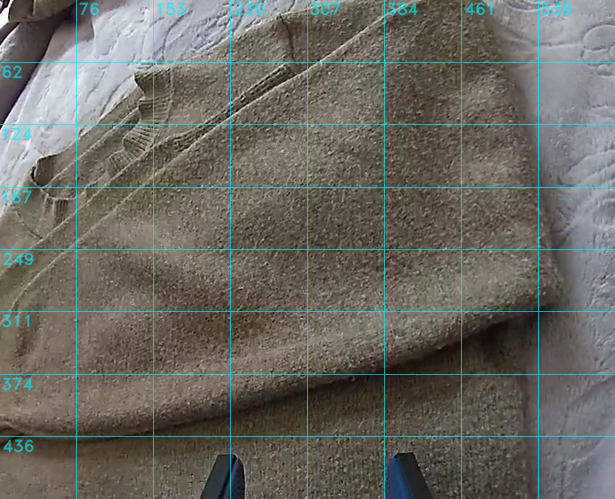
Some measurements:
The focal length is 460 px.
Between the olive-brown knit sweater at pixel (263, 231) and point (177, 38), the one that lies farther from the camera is point (177, 38).
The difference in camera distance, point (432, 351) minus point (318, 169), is -4.8 centimeters.
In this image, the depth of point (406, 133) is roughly 16.0 centimeters.
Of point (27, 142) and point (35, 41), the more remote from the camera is point (35, 41).
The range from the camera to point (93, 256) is 23.6 centimeters.
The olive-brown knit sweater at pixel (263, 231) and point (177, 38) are 17.7 centimeters apart.
